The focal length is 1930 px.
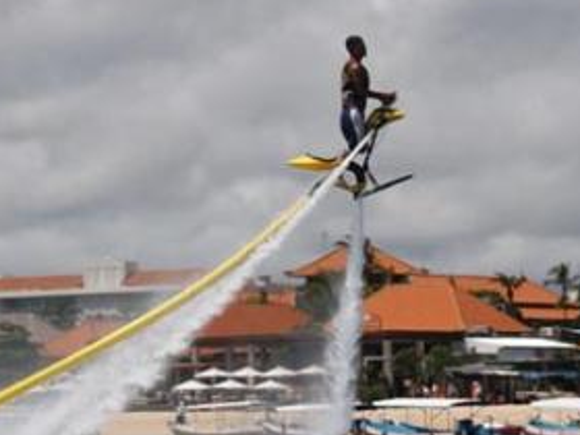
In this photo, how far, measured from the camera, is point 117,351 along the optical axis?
30.3 meters

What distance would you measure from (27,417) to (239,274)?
4188 millimetres

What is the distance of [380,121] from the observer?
28.8 meters

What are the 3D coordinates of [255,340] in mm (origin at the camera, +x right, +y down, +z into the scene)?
(-986, 3553, 55659)

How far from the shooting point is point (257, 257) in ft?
98.2

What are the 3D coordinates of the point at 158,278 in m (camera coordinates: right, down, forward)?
(-2.16, 1.00, 31.62)

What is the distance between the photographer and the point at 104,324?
4095cm

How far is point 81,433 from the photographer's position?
98.8 ft

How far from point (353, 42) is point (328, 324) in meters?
5.68

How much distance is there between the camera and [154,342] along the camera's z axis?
30.4 meters

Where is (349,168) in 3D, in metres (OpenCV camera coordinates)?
(0.88, -0.73, 29.08)

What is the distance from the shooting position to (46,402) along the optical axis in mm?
30581

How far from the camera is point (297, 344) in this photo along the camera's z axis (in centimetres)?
3411

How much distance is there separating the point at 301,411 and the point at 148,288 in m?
4.25

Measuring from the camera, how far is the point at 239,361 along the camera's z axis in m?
64.7
